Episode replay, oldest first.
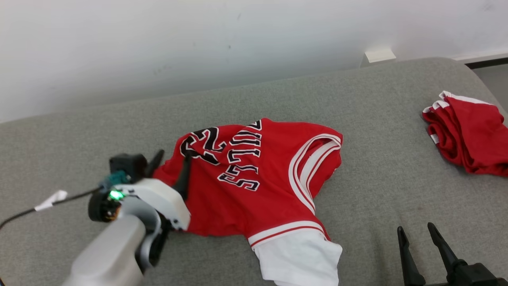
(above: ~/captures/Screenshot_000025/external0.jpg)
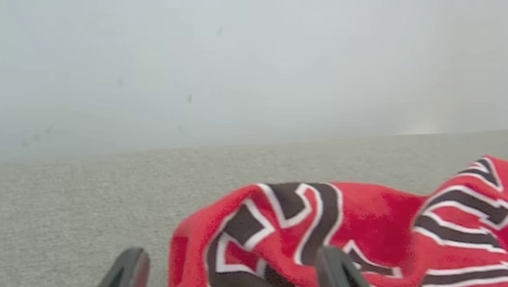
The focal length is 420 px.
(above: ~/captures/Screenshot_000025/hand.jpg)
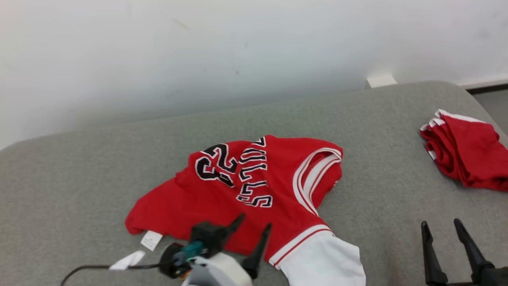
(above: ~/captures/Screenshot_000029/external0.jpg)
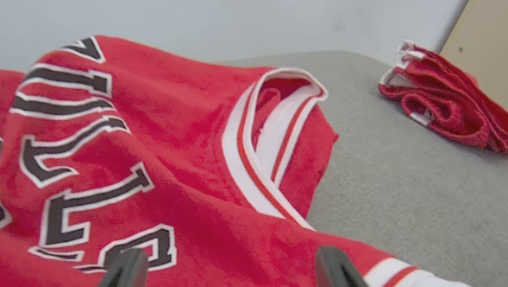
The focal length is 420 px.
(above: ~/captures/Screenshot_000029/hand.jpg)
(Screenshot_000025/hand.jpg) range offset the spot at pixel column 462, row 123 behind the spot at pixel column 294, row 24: 10.7 in
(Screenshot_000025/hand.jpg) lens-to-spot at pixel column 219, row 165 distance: 12.0 in
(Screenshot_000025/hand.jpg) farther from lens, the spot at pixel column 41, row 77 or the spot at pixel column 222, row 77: the spot at pixel column 222, row 77
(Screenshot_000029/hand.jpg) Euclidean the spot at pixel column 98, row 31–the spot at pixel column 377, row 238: 20.5 in
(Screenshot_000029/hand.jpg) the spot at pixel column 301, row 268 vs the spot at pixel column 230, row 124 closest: the spot at pixel column 301, row 268
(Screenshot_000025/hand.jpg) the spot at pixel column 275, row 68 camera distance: 23.4 in
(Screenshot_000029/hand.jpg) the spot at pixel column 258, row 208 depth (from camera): 7.8 in
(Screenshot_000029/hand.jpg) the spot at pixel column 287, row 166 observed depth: 9.4 in
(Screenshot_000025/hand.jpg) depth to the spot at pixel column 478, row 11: 26.9 in
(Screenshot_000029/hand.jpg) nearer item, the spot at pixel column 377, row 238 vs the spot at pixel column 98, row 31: the spot at pixel column 377, row 238
